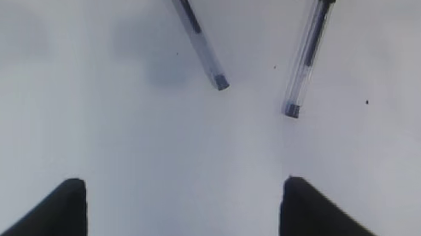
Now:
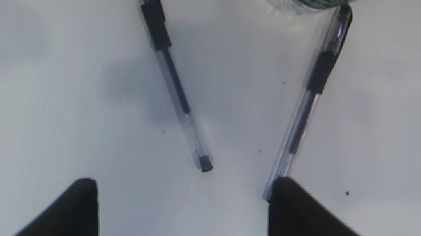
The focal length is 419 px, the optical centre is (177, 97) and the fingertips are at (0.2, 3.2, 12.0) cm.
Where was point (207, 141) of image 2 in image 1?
[221, 59]
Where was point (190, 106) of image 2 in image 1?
[201, 26]
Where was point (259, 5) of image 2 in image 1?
out of view
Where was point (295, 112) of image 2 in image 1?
[309, 24]
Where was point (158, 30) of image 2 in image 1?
out of view
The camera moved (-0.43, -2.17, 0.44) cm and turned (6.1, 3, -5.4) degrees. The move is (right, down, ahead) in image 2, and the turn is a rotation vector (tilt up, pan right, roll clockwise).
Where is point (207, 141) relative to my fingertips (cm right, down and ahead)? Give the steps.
Match in image 1: (221, 59)
Lens distortion: small
With the camera's turn undone = (221, 59) rotated by (-6.1, -3, 5.4) degrees = (200, 107)
Parallax in y = 107 - 141 = -34 px
Pixels from centre = 107 - 97 = 10 px
Depth = (focal length * move down - pixels from centre * move ahead) / parallax = (419 * (-2.17) - 10 * 0.44) / (-34) = (-909.23 - 4.4) / (-34) = -913.63 / (-34) = 26.9 cm
Right of the camera = (x - centre x) * depth / focal length = (207 - 177) * 26.9 / 419 = 1.9 cm
Down from the camera = (y - centre y) * depth / focal length = (141 - 97) * 26.9 / 419 = 2.8 cm
Offset = (right, down, depth) - fingertips = (1.9, 2.8, 26.9) - (0.2, 3.2, 12.0) = (1.7, -0.4, 14.9) cm
Would the fingertips close on that exact spot? no
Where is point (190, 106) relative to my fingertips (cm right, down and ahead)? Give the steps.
Match in image 1: (201, 26)
Lens distortion: small
With the camera's turn undone = (201, 26) rotated by (-6.1, -3, 5.4) degrees = (183, 73)
Parallax in y = 73 - 106 = -33 px
Pixels from centre = 73 - 97 = -24 px
Depth = (focal length * move down - pixels from centre * move ahead) / parallax = (419 * (-2.17) - (-24) * 0.44) / (-33) = (-909.23 - (-10.56)) / (-33) = -898.67 / (-33) = 27.2 cm
Right of the camera = (x - centre x) * depth / focal length = (190 - 177) * 27.2 / 419 = 0.8 cm
Down from the camera = (y - centre y) * depth / focal length = (106 - 97) * 27.2 / 419 = 0.6 cm
Offset = (right, down, depth) - fingertips = (0.8, 0.6, 27.2) - (0.2, 3.2, 12.0) = (0.6, -2.6, 15.2) cm
Would the fingertips close on that exact spot? no
